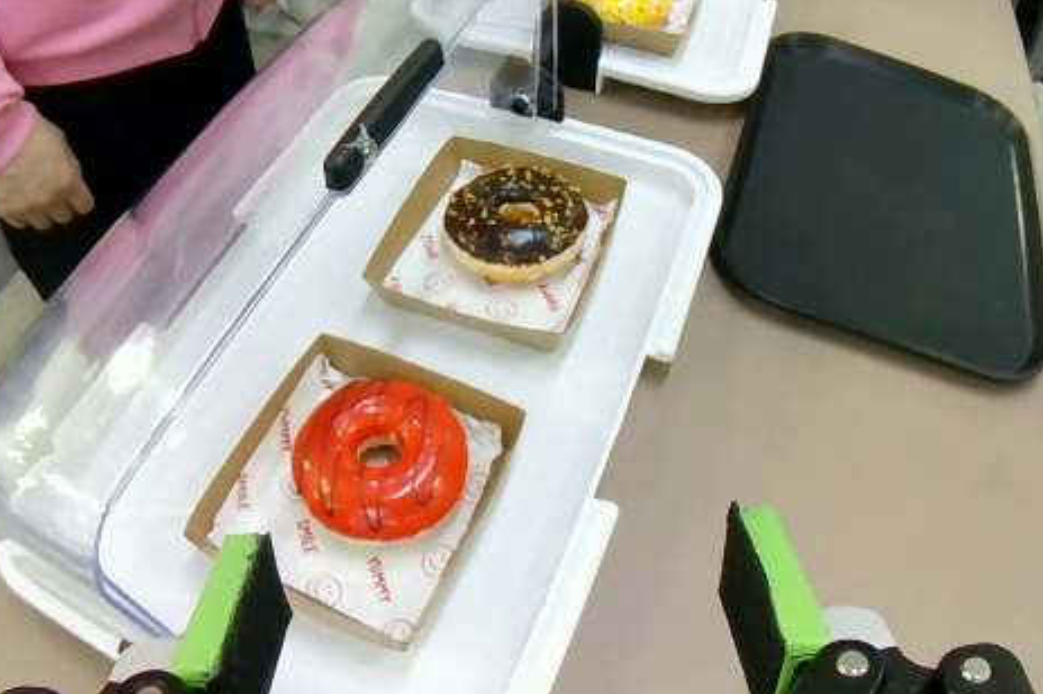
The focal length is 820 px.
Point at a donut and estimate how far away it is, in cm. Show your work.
Location: (372, 495)
Edges: (293, 460), (466, 460)
Size in the image = 466 − 293 = 173 px
Physical size ≈ 9.0 cm
Distance from the camera = focal length × physical size ÷ size in the image = 820 × 9.0 ÷ 173 = 42.7 cm
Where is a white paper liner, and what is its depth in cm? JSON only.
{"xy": [381, 585], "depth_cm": 40.3}
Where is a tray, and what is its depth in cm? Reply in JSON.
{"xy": [880, 216], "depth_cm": 55.6}
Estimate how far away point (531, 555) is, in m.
0.409
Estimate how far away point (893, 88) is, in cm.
65.3
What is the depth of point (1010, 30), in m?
0.728
